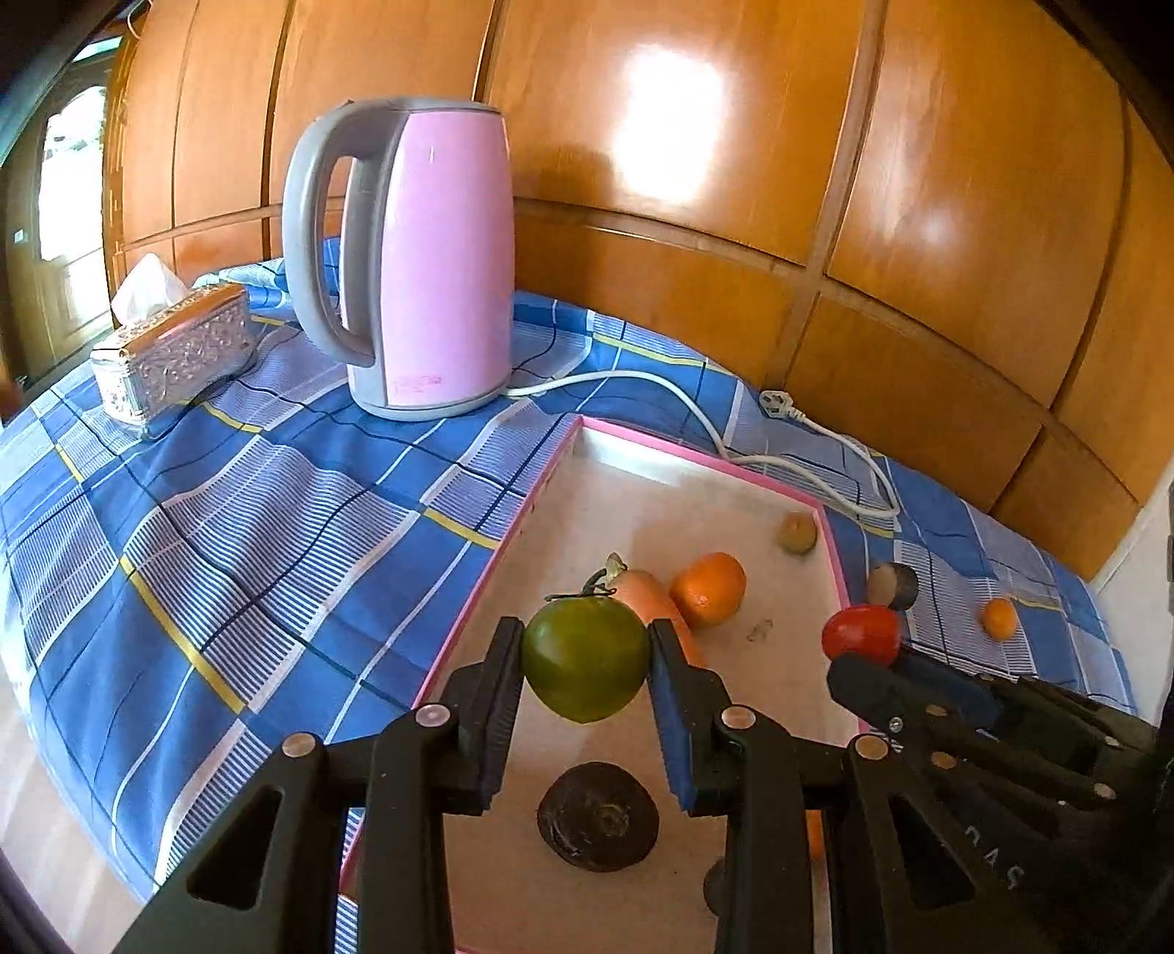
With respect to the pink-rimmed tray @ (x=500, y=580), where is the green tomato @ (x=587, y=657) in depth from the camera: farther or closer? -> Closer.
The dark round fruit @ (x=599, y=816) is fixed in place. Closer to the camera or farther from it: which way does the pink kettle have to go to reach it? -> Closer.
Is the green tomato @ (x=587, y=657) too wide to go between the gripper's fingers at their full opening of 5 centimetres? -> No.
